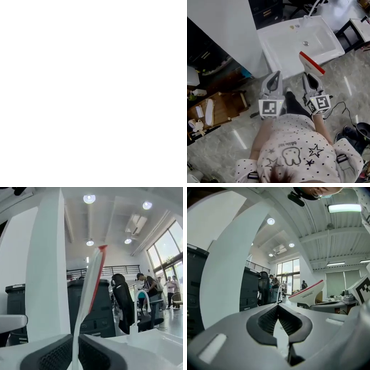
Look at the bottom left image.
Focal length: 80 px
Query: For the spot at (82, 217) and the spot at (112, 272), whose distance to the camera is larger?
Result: spot at (112, 272)
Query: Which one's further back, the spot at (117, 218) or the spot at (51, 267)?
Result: spot at (117, 218)
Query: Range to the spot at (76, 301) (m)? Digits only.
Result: 0.80
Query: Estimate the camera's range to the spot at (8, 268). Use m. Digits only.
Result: 0.85
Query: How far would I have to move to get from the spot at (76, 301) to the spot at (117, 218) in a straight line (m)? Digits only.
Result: 5.51
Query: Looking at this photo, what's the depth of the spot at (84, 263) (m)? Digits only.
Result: 6.42
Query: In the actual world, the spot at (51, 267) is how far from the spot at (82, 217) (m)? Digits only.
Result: 5.47
